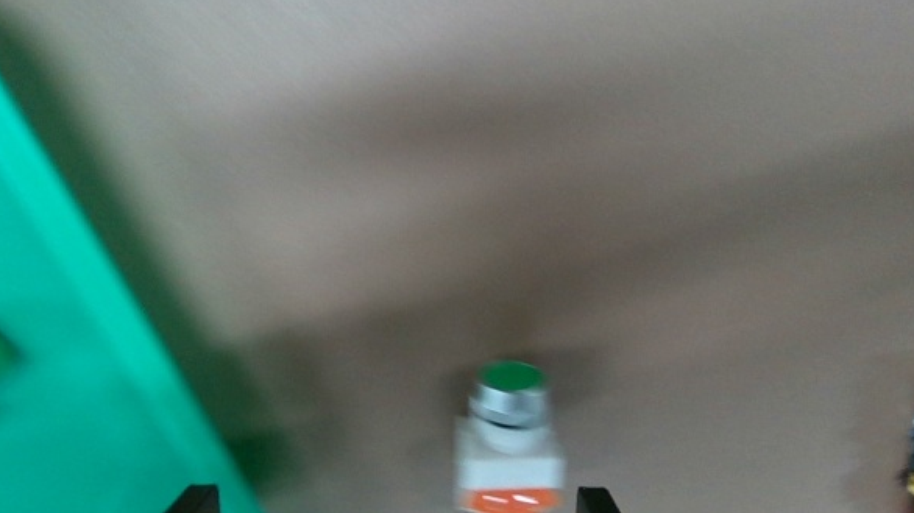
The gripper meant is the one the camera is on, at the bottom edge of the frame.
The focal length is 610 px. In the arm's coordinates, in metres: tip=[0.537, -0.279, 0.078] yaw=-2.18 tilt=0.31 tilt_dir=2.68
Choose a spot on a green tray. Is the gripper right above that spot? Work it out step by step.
Green tray: pixel (78, 448)
Going straight down, the gripper lands at: (401, 336)
Gap right in the picture ~ -0.139 m
Gap up in the picture ~ -0.045 m
Picture right, in the arm's axes = (cos(yaw), sin(yaw)) = (cos(-2.18), sin(-2.18)) = (-0.572, -0.820)
Picture up, in the arm's axes = (-sin(yaw), cos(yaw)) = (0.820, -0.572)
Move = gap right * picture right + gap up * picture up = -0.139 * (-0.572, -0.820) + (-0.045) * (0.820, -0.572) = (0.043, 0.140) m
New position = tip + move = (0.537, -0.279) + (0.043, 0.140) = (0.580, -0.139) m
Distance to move = sqrt(0.043**2 + 0.140**2) = 0.146 m
Lined up (within 0.02 m)? 0.146 >= 0.02, so no
